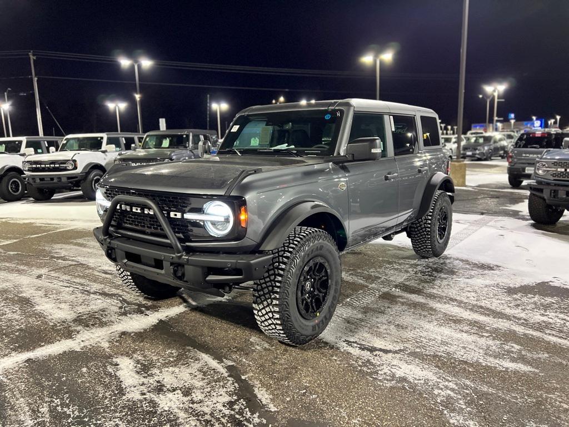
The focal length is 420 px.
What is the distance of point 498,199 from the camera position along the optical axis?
1153cm

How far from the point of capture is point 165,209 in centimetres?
330

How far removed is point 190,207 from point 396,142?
9.64 ft

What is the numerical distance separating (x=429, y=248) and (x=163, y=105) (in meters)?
74.9

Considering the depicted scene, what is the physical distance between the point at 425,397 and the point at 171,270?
1.98 meters

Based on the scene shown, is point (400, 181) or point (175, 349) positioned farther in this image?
point (400, 181)

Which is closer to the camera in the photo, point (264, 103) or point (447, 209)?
point (447, 209)

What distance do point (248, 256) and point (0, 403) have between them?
6.18 ft

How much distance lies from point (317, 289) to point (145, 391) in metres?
1.55

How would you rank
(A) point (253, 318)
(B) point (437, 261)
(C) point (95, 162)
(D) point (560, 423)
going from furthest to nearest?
(C) point (95, 162), (B) point (437, 261), (A) point (253, 318), (D) point (560, 423)

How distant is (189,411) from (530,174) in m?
13.6

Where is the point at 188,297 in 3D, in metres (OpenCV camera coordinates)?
(-1.06, 0.93, 4.69)

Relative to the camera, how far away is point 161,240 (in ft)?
11.0

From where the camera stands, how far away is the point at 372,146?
12.7 feet

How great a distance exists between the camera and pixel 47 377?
3.09 meters

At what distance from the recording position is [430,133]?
6.06 m

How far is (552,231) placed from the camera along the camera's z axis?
771 centimetres

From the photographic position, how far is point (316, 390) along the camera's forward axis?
290cm

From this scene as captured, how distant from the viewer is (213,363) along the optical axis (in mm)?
3260

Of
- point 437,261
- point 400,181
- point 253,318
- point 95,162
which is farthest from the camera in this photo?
point 95,162

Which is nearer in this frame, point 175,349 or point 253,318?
point 175,349

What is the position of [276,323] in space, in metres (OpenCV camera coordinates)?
(-0.06, 0.84, 3.27)

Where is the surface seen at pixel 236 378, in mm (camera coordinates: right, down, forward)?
(-341, 1186, 3045)
